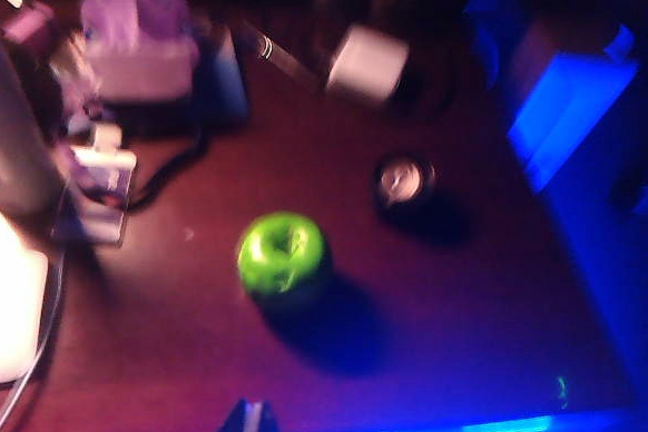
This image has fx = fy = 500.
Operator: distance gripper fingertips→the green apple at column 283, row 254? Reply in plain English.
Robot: The fingertips are 31.1 cm from the green apple at column 283, row 254.
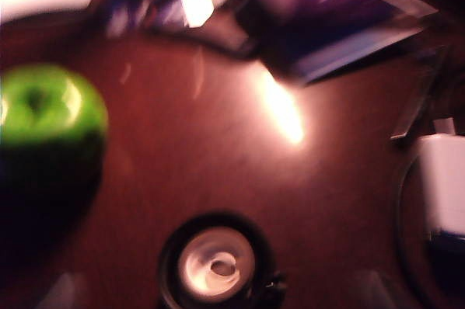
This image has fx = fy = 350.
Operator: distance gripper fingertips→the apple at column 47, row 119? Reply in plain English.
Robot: The fingertips are 16.6 cm from the apple at column 47, row 119.
